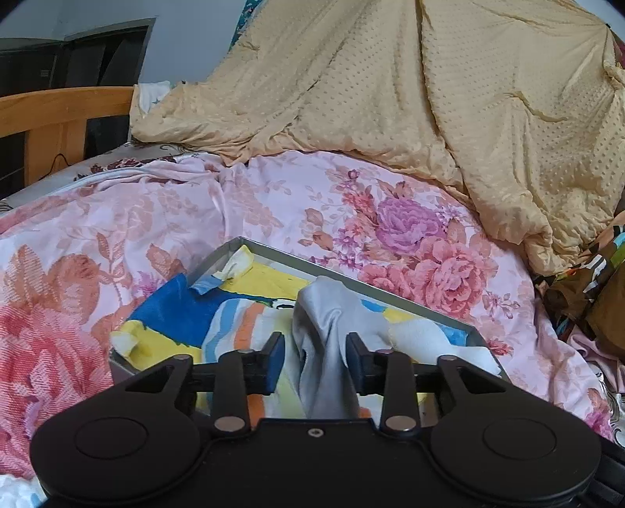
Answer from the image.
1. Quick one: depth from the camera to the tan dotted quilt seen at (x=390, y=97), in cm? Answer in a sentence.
From where the picture was taken, the tan dotted quilt seen at (x=390, y=97) is about 57.2 cm away.
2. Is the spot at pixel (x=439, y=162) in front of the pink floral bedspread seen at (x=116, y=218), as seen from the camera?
No.
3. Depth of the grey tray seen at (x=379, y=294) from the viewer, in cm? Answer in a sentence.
The camera sees the grey tray seen at (x=379, y=294) at a depth of 37.0 cm.
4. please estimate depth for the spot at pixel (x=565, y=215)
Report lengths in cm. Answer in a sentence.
The spot at pixel (x=565, y=215) lies at roughly 44.5 cm from the camera.
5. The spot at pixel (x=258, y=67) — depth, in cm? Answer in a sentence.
The distance from the camera to the spot at pixel (x=258, y=67) comes out to 66.0 cm.
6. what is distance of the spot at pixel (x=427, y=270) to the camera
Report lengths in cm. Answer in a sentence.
The spot at pixel (x=427, y=270) has a depth from the camera of 44.4 cm.
